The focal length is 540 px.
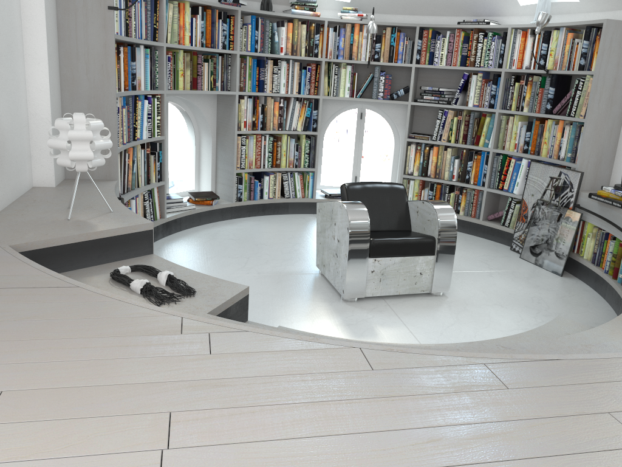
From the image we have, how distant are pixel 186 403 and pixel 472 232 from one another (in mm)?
4679

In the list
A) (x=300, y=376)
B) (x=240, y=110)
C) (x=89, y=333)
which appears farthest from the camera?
(x=240, y=110)

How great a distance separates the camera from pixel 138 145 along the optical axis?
4.30 metres

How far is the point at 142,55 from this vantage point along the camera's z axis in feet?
13.9

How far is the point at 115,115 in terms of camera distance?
363 centimetres

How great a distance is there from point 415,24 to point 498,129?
52.9 inches

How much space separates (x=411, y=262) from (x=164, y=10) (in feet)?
9.18

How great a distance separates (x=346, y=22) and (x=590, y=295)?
3.45 metres

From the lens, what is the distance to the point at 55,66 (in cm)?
340

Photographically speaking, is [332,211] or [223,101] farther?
[223,101]

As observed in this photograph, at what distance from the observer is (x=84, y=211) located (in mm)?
2913

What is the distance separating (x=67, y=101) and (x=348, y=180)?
28.6m

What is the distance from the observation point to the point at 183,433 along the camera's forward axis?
120 cm

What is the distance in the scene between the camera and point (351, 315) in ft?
11.4

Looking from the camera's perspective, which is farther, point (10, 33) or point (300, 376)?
point (10, 33)

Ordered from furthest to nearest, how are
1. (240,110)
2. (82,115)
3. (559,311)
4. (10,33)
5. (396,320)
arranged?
(240,110)
(559,311)
(396,320)
(10,33)
(82,115)

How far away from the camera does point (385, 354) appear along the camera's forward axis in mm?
1602

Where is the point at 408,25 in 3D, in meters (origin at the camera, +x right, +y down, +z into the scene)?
(0.99, -1.94, 5.45)

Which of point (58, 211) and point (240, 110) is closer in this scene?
point (58, 211)

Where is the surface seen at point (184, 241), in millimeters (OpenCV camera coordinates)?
(-1113, 214, 4733)

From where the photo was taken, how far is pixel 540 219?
15.6 ft

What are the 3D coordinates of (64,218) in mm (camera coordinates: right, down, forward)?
(-1260, 7, 2754)

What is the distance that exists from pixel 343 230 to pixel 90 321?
85.4 inches
